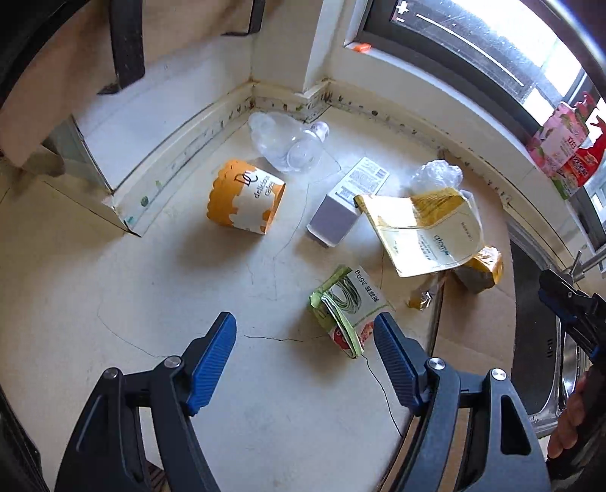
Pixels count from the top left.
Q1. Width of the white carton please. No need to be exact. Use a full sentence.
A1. The width across the white carton works out to 3 cm.

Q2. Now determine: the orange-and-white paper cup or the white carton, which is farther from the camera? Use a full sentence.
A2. For the orange-and-white paper cup versus the white carton, the deeper object is the white carton.

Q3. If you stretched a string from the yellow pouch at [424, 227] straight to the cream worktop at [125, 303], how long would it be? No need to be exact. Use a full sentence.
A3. In the real scene, the yellow pouch and the cream worktop are separated by 28 cm, point to point.

